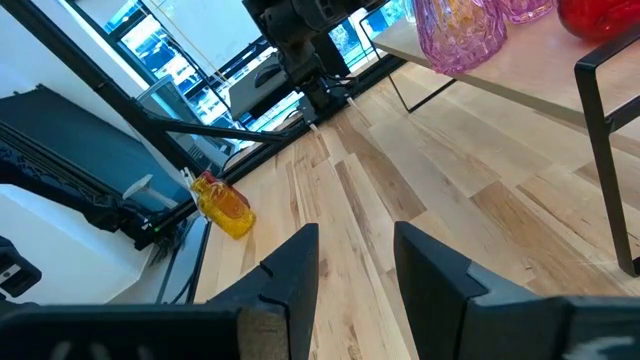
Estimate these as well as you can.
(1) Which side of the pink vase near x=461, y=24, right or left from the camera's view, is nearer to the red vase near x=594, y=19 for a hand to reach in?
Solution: right
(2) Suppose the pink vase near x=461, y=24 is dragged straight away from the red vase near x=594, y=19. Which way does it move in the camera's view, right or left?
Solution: left
